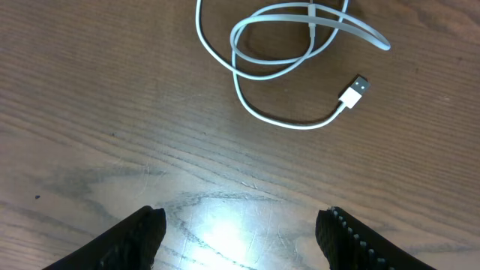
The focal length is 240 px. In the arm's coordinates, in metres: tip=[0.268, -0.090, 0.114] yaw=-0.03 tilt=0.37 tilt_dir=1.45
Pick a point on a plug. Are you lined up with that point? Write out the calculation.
Plug: pixel (350, 97)
Going straight down, the gripper lands at: (236, 160)
Gap right in the image ~ 0.098 m
Gap up in the image ~ 0.057 m
Image right, in the arm's axes = (cos(yaw), sin(yaw)) = (cos(-0.03), sin(-0.03)) = (1.000, -0.030)
Image up, in the arm's axes = (-sin(yaw), cos(yaw)) = (0.030, 1.000)
Move = gap right * image right + gap up * image up = 0.098 * (1.000, -0.030) + 0.057 * (0.030, 1.000) = (0.100, 0.054) m
New position = tip + move = (0.268, -0.090) + (0.100, 0.054) = (0.368, -0.036) m
Distance to move = sqrt(0.100**2 + 0.054**2) = 0.114 m
Lined up (within 0.02 m)? 0.114 >= 0.02, so no
